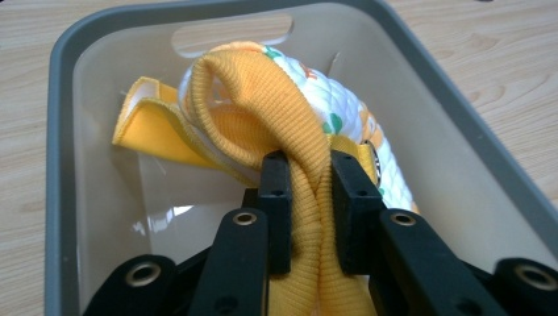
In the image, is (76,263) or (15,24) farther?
(15,24)

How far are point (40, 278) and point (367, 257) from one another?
19.3 cm

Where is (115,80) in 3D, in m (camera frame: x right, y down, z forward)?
(-0.102, -0.048, 0.177)

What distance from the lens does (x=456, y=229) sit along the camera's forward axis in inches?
6.53

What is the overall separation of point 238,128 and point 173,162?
0.125 meters

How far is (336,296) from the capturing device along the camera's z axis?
79 mm

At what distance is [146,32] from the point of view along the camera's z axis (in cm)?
16.9

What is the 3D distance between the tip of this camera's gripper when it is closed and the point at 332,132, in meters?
0.026

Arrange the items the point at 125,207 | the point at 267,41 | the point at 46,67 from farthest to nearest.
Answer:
the point at 46,67
the point at 267,41
the point at 125,207

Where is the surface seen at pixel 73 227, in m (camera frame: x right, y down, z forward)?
(-0.078, 0.026, 0.107)

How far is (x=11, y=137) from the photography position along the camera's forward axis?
207 mm

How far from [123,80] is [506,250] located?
0.774 ft

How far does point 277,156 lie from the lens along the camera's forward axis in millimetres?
100

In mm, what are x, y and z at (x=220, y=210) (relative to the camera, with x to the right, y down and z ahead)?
(-41, 36, 198)

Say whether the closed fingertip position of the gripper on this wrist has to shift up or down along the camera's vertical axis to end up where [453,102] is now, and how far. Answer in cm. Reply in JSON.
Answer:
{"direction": "up", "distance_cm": 3.8}

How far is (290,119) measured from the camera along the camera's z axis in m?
0.094

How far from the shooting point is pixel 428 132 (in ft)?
0.557

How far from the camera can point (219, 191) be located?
0.203 meters

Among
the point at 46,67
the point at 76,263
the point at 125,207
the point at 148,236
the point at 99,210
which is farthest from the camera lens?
the point at 46,67

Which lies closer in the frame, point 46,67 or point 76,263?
point 76,263

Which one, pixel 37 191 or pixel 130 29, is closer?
pixel 130 29

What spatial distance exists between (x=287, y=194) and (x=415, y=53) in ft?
0.460

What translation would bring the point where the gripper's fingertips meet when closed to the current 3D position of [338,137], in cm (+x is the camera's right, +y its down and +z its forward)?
(1.7, -1.7, 1.2)

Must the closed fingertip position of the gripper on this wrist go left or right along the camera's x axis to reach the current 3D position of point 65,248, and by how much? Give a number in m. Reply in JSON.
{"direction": "left", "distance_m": 0.085}

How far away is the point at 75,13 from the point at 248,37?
0.202 meters

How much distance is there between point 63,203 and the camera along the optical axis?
4.19 inches

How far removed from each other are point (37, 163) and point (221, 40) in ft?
0.514
